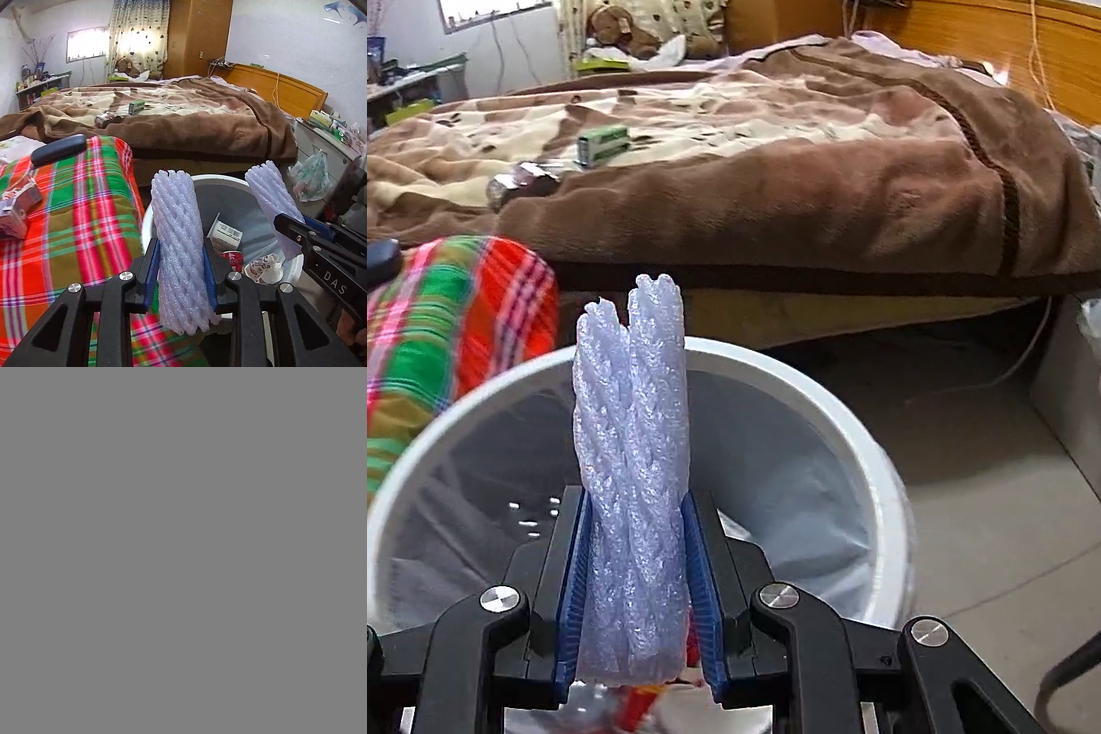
Between the white bin at 878,483 and the point at 769,471, the object deeper in the scene is the point at 769,471.
Judging by eye, the point at 690,43 is 209.8 centimeters from the camera.
Measured from the camera, the point at 638,262 is 60.3 centimeters away.
Measured point to point, the point at 795,232 and the white bin at 878,483 are 47.6 centimeters apart.
